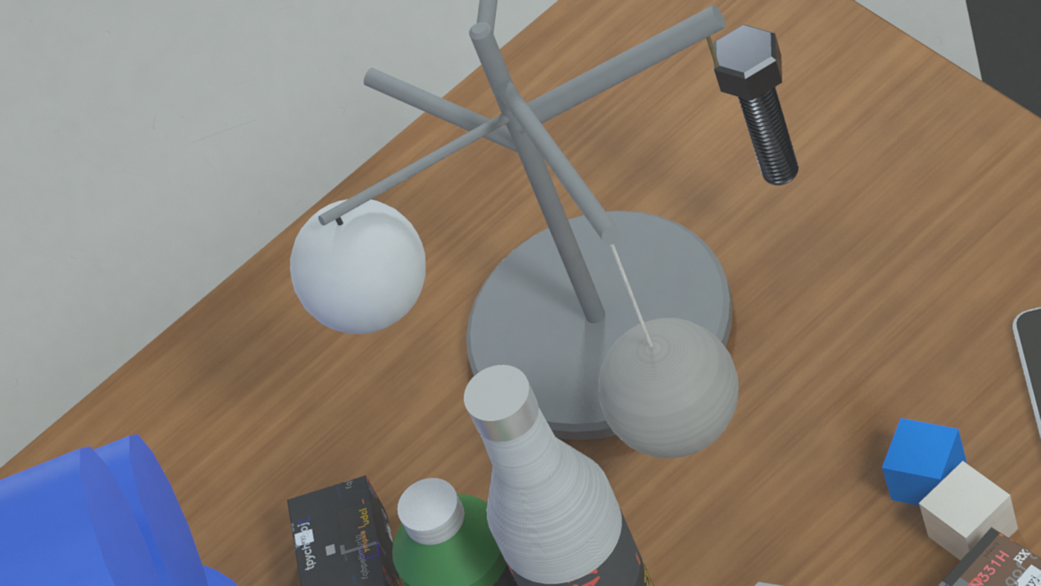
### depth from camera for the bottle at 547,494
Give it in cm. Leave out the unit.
131

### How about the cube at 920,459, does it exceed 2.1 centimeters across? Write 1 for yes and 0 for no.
1

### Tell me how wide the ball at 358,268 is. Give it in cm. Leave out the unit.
7

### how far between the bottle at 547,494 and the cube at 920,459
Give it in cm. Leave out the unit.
23

